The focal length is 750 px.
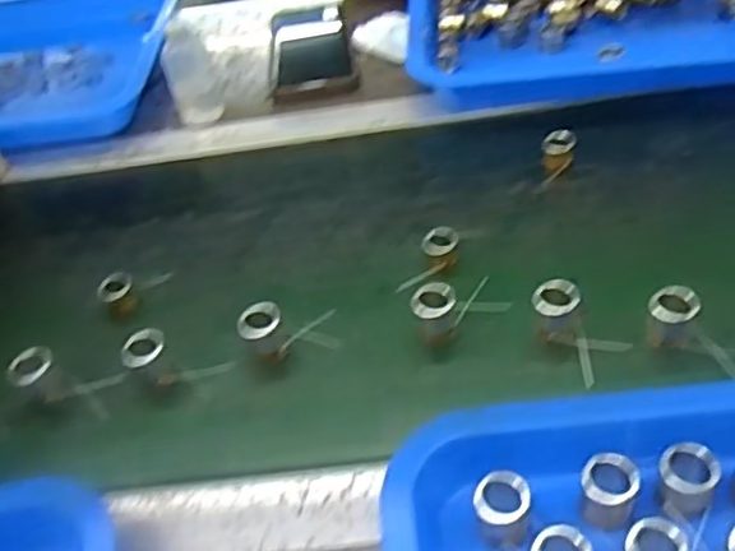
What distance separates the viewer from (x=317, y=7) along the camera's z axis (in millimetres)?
763

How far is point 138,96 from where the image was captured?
2.176ft

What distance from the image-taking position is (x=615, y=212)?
0.484 metres

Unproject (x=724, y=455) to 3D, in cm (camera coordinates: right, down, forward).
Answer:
(15.7, 8.0, 33.2)

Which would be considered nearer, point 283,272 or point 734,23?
point 283,272

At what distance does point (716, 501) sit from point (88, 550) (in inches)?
10.81

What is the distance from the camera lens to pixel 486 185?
535 mm

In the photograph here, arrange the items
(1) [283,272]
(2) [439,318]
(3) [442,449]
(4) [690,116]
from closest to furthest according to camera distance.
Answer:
(3) [442,449]
(2) [439,318]
(1) [283,272]
(4) [690,116]

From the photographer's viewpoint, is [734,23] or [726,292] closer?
[726,292]

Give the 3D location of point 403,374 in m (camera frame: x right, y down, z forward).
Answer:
(0.021, 0.056, 0.428)

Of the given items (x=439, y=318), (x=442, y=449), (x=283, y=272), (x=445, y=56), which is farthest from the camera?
(x=445, y=56)

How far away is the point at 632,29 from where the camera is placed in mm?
648

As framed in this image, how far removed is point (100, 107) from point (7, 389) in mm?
307

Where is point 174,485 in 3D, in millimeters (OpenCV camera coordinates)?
(-99, 107, 385)

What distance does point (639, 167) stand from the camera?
0.520 m

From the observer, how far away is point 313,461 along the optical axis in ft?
1.282

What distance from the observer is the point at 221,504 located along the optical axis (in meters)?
0.374

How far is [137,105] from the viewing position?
2.150 feet

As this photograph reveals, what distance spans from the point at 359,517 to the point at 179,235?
26.3 cm

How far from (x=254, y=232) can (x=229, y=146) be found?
110 millimetres

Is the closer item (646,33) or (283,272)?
(283,272)

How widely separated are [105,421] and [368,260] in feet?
0.621

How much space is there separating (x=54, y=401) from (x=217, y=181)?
0.216 metres
